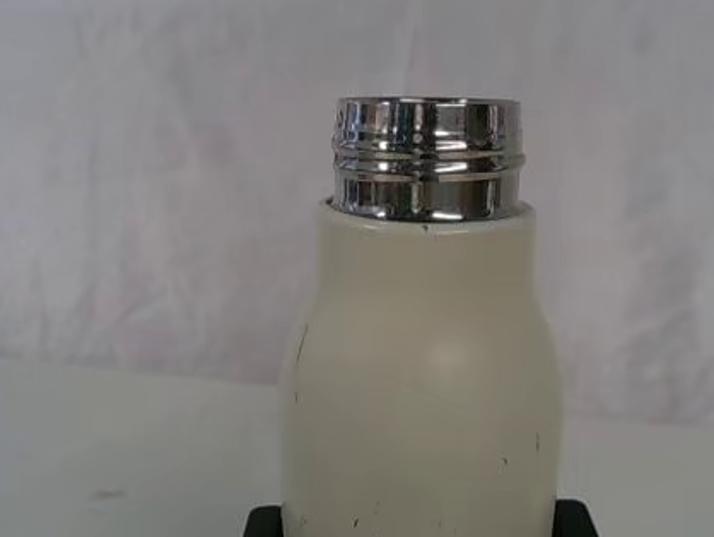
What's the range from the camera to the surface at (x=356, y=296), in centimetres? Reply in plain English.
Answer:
In this image, the depth of the surface at (x=356, y=296) is roughly 13.9 cm.
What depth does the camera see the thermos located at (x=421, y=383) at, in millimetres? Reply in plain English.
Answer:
From the viewpoint of this photo, the thermos located at (x=421, y=383) is 133 mm away.
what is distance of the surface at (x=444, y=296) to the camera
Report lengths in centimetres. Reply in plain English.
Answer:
The surface at (x=444, y=296) sits 13.4 cm from the camera.
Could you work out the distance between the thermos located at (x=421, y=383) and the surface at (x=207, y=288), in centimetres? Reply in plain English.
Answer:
The surface at (x=207, y=288) lies at a distance from the thermos located at (x=421, y=383) of about 49.6 cm.
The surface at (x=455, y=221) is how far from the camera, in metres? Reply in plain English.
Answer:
The z-distance from the camera to the surface at (x=455, y=221) is 0.133 m.
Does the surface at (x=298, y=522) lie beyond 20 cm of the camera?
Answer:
no
